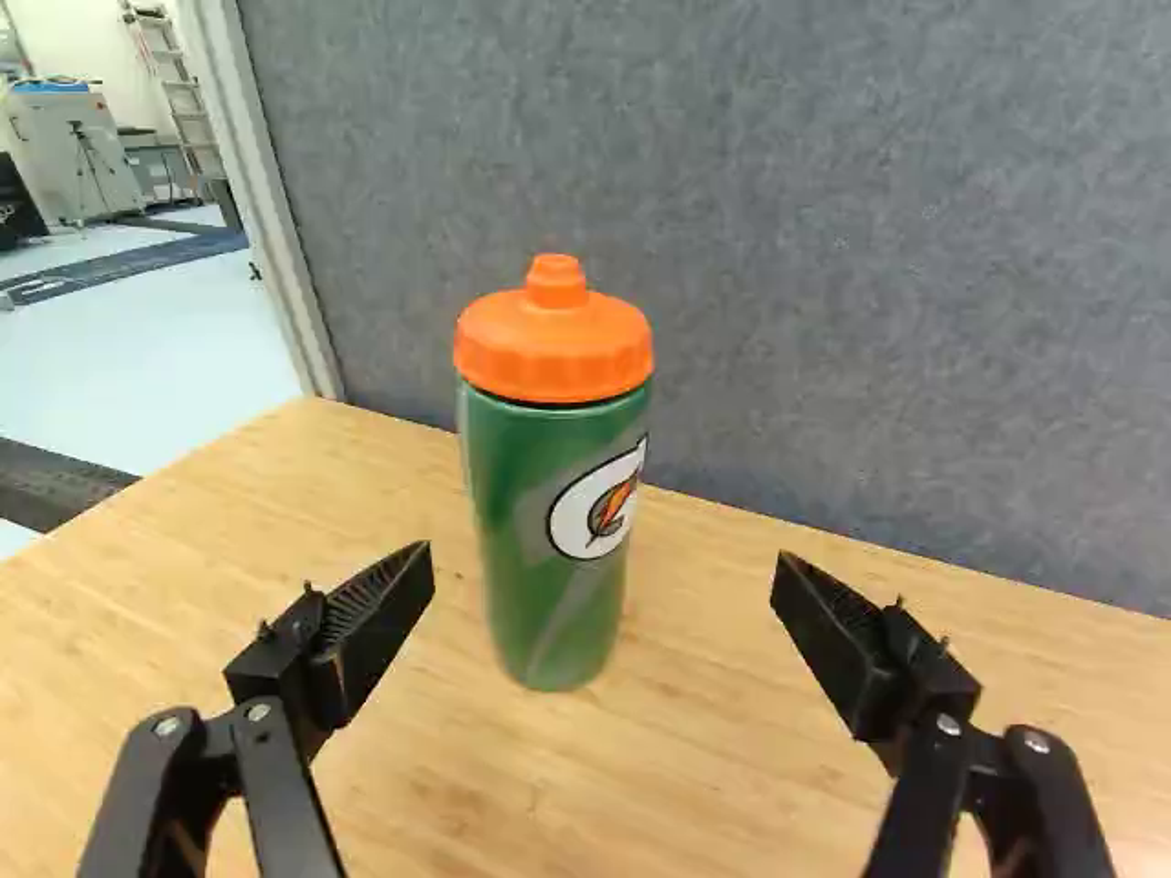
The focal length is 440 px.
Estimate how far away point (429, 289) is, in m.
0.383
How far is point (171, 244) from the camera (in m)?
3.241
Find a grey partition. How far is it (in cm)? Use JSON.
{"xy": [822, 273], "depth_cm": 28.8}
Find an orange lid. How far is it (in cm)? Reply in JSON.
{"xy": [553, 350], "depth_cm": 13.3}
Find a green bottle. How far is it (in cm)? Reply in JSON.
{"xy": [549, 485], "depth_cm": 15.5}
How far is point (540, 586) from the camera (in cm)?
19.0
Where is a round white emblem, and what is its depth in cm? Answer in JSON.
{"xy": [597, 498], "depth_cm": 16.4}
